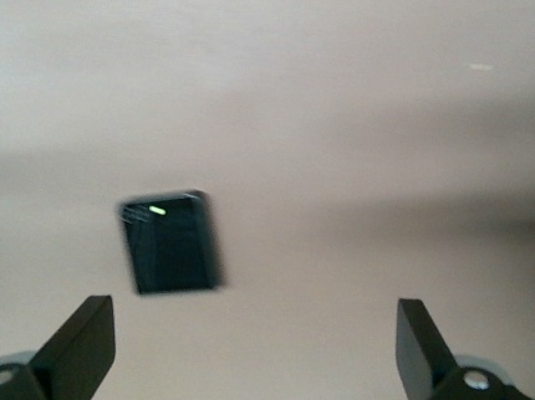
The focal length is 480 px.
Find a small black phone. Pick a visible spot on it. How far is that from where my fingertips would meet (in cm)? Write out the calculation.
Where the fingertips would meet: pixel (260, 311), depth ≈ 16.4 cm
Small black phone: pixel (171, 242), depth ≈ 39.5 cm
Ahead = object depth - fingertip depth = 39.5 - 16.4 = 23.1 cm
Right of the fingertips ≈ -8.8 cm
Down from the fingertips ≈ 2.8 cm
Distance = √(ahead² + right² + down²) = √(23.1² + (-8.8)² + 2.8²) = 24.9 cm
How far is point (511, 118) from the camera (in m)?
0.34
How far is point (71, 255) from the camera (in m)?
0.42
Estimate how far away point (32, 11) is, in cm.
39.0
